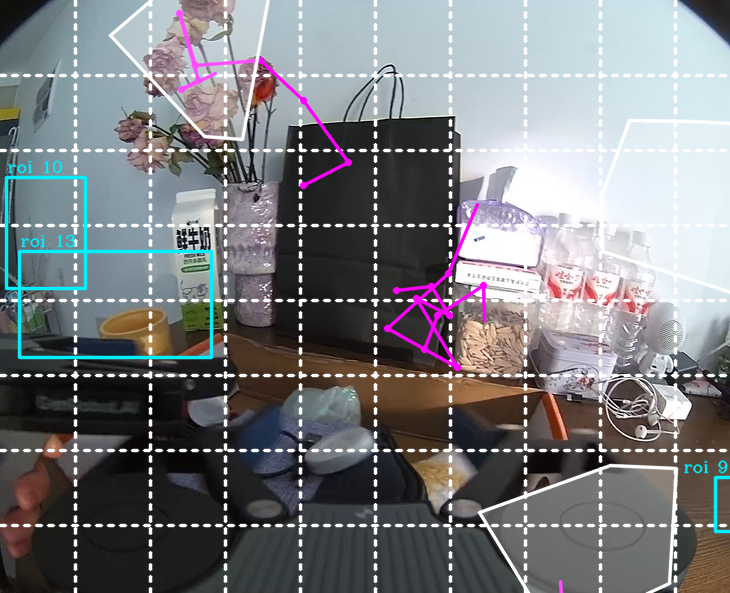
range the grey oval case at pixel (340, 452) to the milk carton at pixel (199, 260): 44.4 centimeters
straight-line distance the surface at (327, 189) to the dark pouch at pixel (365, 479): 40.0 centimeters
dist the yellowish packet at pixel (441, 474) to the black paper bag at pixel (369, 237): 33.2 centimeters
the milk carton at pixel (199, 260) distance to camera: 49.4 centimeters
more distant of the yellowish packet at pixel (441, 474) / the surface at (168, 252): the surface at (168, 252)
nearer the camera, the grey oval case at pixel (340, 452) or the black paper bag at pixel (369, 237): the grey oval case
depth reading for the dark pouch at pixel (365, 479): 16.0 centimeters
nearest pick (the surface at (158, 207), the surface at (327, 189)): the surface at (327, 189)
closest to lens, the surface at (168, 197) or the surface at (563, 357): the surface at (563, 357)
